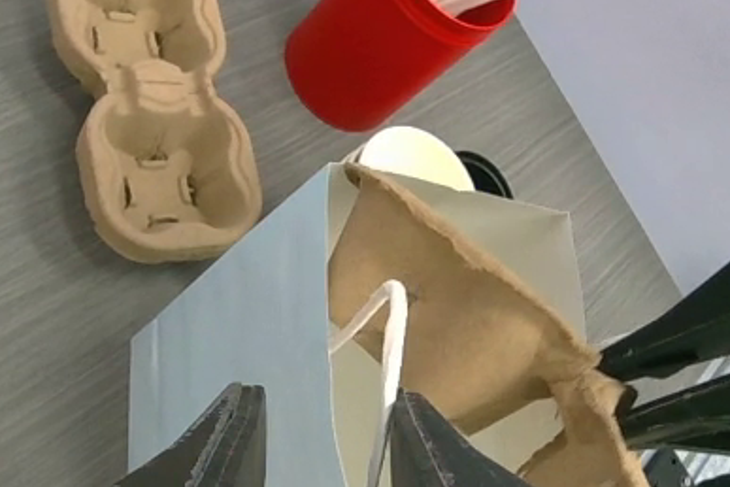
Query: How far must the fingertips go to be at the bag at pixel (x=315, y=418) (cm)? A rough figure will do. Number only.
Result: 10
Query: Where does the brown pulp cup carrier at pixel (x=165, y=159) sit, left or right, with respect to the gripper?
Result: left
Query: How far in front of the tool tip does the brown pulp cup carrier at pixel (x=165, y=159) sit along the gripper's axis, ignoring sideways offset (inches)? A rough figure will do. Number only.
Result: 12
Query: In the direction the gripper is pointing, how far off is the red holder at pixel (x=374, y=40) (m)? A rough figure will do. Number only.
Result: 0.39
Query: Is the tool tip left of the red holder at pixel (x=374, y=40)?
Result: yes
